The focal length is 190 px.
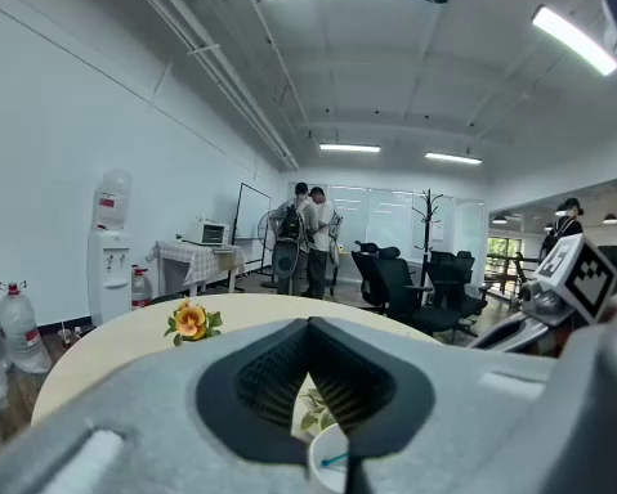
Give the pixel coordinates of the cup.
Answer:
[330,470]

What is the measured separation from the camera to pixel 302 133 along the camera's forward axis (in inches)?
169.36

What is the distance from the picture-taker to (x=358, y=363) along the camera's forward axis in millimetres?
68

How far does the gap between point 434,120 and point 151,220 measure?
5157 mm

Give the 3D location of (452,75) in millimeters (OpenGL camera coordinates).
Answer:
(2212, 2540, -1847)

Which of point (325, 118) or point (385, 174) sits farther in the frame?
point (385, 174)

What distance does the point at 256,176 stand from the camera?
3.810 m

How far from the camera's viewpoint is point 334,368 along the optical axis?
0.266 feet

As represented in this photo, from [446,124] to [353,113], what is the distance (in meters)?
2.032

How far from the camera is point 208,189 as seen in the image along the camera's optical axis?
2494mm

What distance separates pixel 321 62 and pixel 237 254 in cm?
308.4

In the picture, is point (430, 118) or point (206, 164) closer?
point (206, 164)

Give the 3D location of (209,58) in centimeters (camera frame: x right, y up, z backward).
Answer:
(-106.0, 194.8, -135.0)

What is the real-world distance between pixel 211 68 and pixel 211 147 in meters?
1.077

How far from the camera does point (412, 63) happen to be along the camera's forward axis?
6.277ft

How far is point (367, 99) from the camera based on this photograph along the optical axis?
301.5cm

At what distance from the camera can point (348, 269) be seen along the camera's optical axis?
15.164 feet
